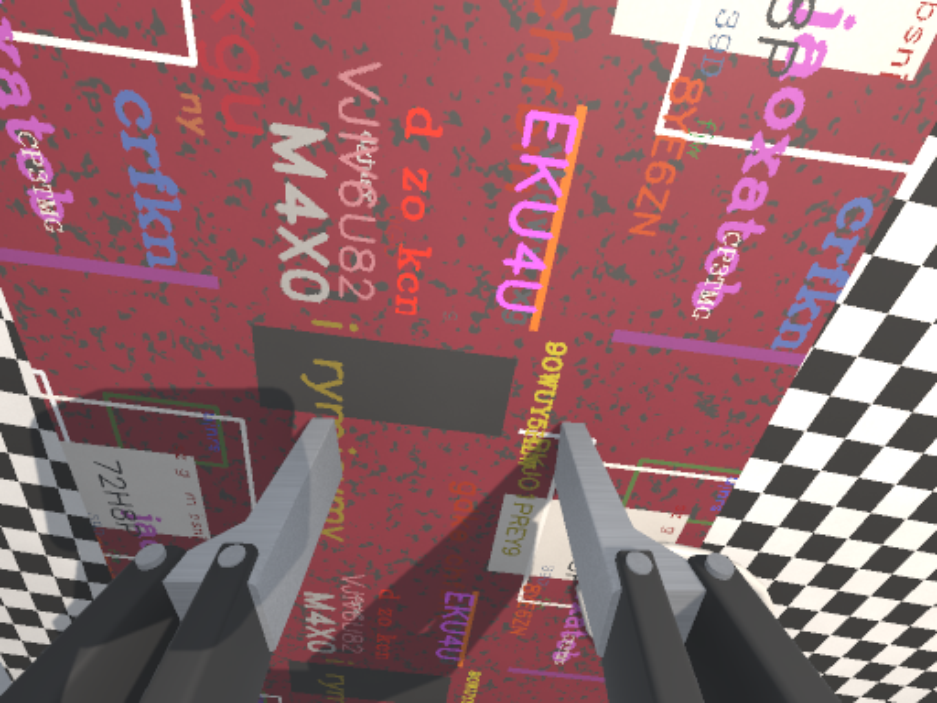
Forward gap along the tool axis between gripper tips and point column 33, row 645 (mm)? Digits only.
8

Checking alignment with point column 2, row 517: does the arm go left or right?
left

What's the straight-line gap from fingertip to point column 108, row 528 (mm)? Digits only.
126

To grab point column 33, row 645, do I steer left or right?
left

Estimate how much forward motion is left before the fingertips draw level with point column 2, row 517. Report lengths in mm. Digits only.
7

